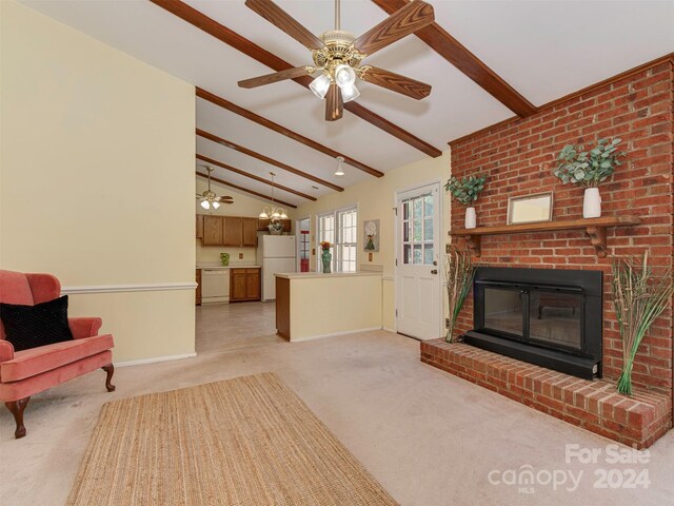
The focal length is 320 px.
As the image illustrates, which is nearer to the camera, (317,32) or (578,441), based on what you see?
(578,441)

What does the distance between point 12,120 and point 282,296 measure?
11.0 feet

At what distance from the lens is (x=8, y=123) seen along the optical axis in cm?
301

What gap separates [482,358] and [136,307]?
361cm

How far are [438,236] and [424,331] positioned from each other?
50.4 inches

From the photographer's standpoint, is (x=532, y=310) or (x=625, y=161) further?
(x=532, y=310)

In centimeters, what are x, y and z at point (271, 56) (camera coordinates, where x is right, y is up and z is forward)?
(-60, 180, 293)

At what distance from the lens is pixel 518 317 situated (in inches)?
121

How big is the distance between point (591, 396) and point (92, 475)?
3.04 m

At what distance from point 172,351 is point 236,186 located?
491 cm

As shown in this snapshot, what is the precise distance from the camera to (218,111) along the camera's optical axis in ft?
13.7

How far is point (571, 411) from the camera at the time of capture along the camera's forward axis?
7.29ft

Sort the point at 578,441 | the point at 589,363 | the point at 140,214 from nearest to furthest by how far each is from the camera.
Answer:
the point at 578,441 < the point at 589,363 < the point at 140,214

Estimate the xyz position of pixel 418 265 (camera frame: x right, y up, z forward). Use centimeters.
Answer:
(113, -17, 444)

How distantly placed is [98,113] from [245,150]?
212cm

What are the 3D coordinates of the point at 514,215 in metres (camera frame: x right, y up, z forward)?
(1.72, 0.36, 3.11)

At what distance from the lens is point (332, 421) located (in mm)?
2293

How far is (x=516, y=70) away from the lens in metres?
2.55

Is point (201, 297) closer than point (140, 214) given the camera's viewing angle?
No

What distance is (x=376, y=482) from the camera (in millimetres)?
1671

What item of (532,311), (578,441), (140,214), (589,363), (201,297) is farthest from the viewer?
(201,297)

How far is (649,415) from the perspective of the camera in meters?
1.95

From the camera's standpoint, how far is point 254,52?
2883 millimetres
